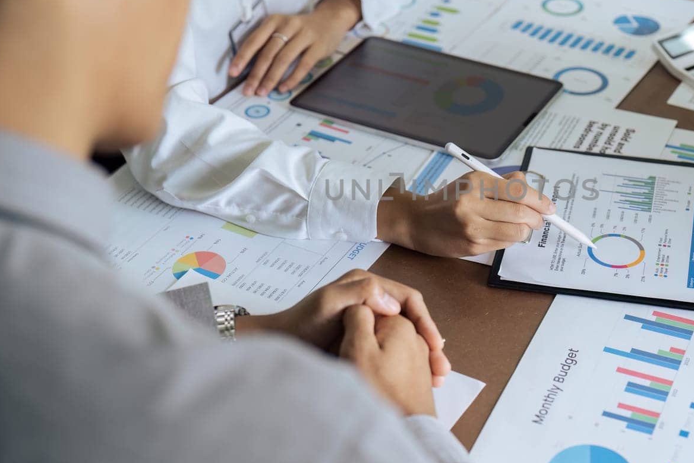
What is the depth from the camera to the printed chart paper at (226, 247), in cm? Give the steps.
Edge pixels: (110, 178), (379, 257)
Actual size parallel to the image plane ≈ 32.4 cm
Size in pixels = sqrt((379 - 110)^2 + (257 - 178)^2) = 280 px
Focal length ≈ 860 px
Distance = focal length * actual size / size in pixels = 860 * 32.4 / 280 = 99.5 cm
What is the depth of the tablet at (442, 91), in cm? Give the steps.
Edge pixels: (290, 103), (562, 85)
Actual size parallel to the image plane ≈ 39.2 cm
Size in pixels = sqrt((562 - 290)^2 + (103 - 85)^2) = 273 px
Distance = focal length * actual size / size in pixels = 860 * 39.2 / 273 = 123.5 cm
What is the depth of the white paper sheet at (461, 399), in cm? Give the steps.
Edge pixels: (479, 380), (443, 425)
Actual size parallel to the image plane ≈ 5.5 cm
Size in pixels = sqrt((479 - 443)^2 + (425 - 380)^2) = 58 px
Distance = focal length * actual size / size in pixels = 860 * 5.5 / 58 = 81.6 cm
